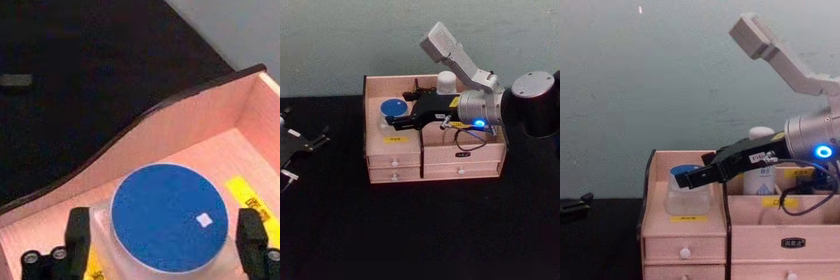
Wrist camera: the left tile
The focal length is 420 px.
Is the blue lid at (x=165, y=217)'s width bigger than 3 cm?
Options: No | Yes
Yes
